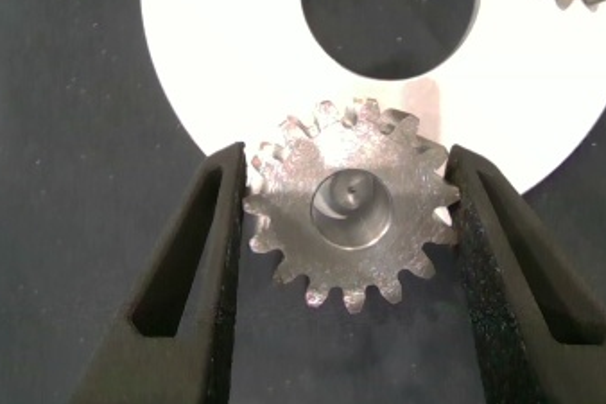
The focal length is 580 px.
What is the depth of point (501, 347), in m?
0.09
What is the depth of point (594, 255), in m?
0.18
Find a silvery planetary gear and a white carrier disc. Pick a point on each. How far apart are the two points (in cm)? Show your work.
Silvery planetary gear: pixel (348, 210), depth ≈ 11.5 cm
White carrier disc: pixel (551, 74), depth ≈ 16.5 cm
Gap across the image ≈ 7.2 cm
Depth gap = 16.5 - 11.5 = 5.0 cm
Total distance = √(gap across the image² + depth gap²) = √(7.2² + 5.0²) = 8.8 cm
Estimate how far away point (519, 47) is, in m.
0.16
